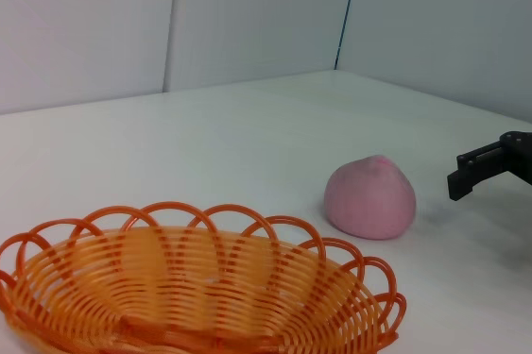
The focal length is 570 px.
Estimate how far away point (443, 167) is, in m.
0.556
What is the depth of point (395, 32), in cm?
87.7
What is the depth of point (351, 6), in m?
0.901
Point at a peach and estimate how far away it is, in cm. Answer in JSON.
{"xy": [369, 198], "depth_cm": 37.9}
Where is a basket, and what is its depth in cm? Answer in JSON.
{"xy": [193, 299], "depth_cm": 28.3}
